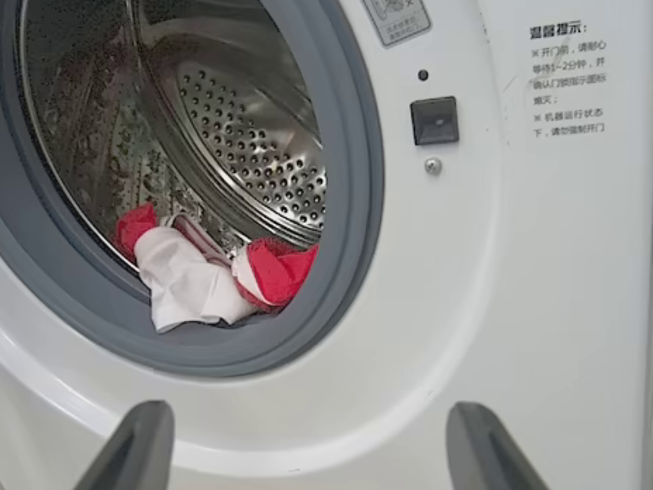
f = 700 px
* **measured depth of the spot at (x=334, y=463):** 0.436 m.
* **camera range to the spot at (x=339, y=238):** 0.372 m.
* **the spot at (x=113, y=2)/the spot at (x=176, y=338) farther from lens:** The spot at (x=113, y=2).
